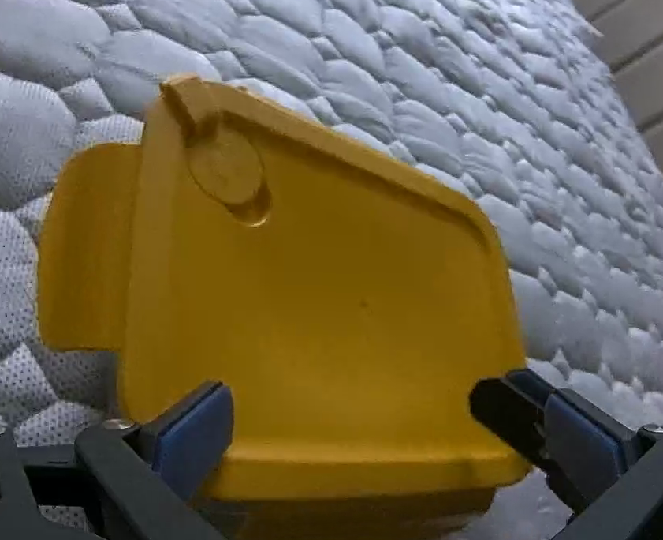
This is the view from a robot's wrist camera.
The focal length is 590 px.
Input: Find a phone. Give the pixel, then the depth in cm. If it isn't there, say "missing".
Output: missing
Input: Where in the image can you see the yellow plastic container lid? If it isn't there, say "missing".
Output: column 308, row 301
